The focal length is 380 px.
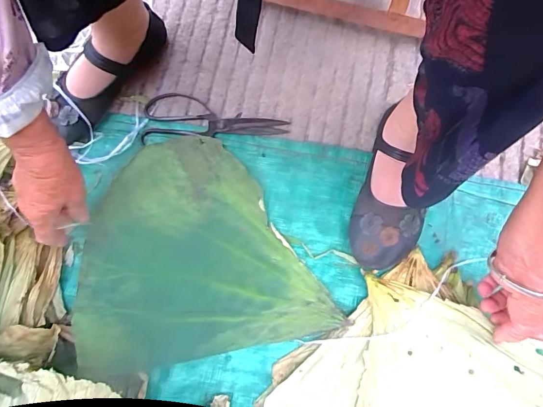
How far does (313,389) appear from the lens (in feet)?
1.45

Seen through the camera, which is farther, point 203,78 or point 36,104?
point 203,78

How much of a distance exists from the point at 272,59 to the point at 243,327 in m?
0.39

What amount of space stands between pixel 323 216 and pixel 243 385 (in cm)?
23.4

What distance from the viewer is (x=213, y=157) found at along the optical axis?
0.51m

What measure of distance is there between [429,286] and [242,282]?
0.755ft

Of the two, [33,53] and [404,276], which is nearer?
[33,53]

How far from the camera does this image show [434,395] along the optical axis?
1.403 feet

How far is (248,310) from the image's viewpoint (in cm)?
47.7

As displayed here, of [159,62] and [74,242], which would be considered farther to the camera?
[159,62]

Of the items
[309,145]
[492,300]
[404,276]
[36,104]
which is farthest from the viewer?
[309,145]

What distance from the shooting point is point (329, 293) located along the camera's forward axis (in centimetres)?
47.3

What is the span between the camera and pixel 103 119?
535 millimetres

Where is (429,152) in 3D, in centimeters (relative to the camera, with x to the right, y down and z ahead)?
(12.5, -4.1, 30.5)

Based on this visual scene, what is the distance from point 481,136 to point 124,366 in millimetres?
424

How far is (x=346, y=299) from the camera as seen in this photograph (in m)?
0.47

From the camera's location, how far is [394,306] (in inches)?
17.72

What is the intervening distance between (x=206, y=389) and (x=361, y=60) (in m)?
0.50

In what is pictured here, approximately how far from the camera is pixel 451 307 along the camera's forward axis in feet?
1.45

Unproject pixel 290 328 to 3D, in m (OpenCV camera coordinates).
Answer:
(0.023, 0.154, 0.469)

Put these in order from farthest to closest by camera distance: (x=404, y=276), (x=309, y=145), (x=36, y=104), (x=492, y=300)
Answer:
(x=309, y=145) > (x=404, y=276) > (x=492, y=300) > (x=36, y=104)

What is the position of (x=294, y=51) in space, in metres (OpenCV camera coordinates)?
(0.034, -0.228, 0.568)

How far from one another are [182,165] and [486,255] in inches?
16.18
